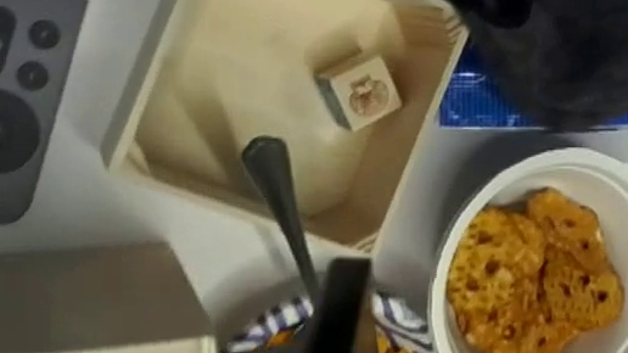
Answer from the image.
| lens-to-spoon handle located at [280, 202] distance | 15.9in. |
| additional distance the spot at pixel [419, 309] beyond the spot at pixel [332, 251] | 3.3in. |
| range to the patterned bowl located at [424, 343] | 18.9in. |
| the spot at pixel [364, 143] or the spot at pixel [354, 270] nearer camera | The spot at pixel [354, 270]. |
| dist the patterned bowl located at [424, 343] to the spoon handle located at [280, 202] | 5.3in. |
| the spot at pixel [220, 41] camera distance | 18.1in. |
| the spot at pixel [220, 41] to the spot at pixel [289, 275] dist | 5.1in. |
